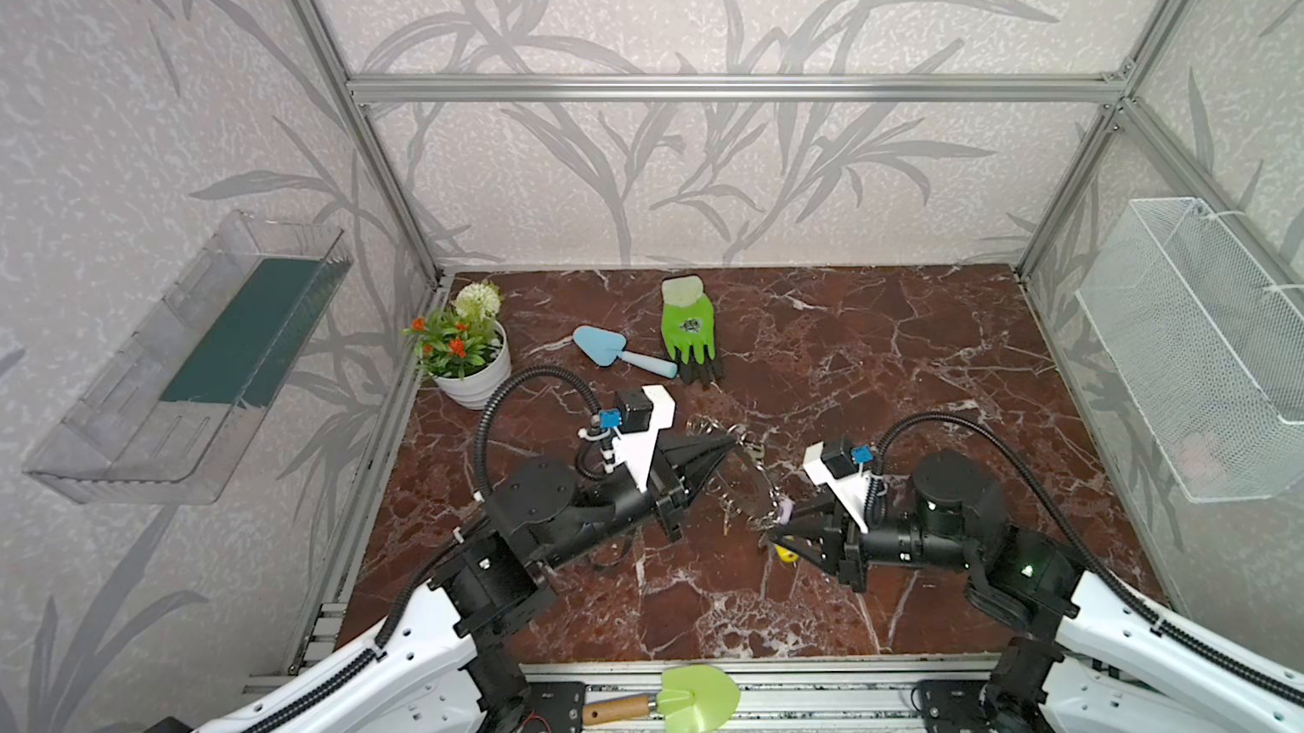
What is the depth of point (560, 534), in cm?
51.0
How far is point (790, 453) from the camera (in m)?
0.98
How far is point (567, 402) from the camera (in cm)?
104.1
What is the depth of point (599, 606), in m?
0.83
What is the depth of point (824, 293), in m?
1.20
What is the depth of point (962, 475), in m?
0.55
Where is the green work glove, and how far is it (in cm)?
(688, 318), 113.8 cm
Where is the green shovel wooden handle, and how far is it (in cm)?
(690, 701), 75.1 cm
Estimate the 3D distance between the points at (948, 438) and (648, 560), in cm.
50.5
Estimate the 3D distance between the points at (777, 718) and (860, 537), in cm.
33.1
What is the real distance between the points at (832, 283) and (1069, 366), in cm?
45.3
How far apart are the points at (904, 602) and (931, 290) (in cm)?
59.1
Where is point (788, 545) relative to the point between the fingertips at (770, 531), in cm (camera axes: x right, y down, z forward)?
1.8, 1.0, -1.7
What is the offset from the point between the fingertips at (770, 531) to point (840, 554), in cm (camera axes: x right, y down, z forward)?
6.5, 0.6, -5.0
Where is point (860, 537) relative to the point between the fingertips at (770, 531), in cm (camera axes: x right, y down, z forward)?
7.8, -1.9, -7.4
